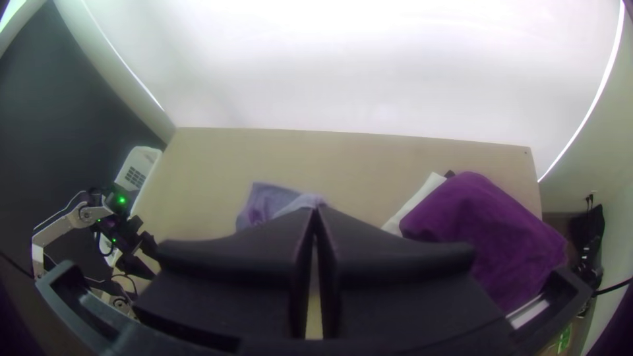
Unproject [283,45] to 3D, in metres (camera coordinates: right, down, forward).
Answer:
(-0.087, -0.271, 0.534)

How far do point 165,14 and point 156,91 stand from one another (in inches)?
22.36

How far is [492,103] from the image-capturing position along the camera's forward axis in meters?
0.455

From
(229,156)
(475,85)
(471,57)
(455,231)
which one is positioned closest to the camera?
(455,231)

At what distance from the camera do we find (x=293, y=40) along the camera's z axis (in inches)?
20.24

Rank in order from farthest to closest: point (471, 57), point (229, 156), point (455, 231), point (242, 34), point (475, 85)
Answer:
point (229, 156) > point (242, 34) > point (475, 85) > point (471, 57) > point (455, 231)

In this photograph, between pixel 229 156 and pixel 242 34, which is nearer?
pixel 242 34

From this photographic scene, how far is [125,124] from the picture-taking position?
4.135ft

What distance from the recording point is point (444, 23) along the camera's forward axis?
35.6cm

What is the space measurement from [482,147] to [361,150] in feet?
0.977

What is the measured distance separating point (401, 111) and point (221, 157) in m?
0.543

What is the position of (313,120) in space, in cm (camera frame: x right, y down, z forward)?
(-1.2, -10.1, 75.6)

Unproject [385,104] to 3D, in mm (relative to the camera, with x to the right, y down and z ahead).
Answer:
(189, -129, 599)

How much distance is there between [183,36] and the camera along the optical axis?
1.886 feet

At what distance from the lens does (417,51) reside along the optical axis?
43.6cm

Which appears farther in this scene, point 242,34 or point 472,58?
point 242,34

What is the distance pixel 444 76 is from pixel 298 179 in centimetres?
42.9

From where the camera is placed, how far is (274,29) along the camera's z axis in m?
0.497

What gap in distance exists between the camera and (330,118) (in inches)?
28.41

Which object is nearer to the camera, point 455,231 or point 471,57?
point 455,231

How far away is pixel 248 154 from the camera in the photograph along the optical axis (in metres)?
0.616

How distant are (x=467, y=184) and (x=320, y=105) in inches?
19.19

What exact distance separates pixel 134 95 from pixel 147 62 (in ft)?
1.722
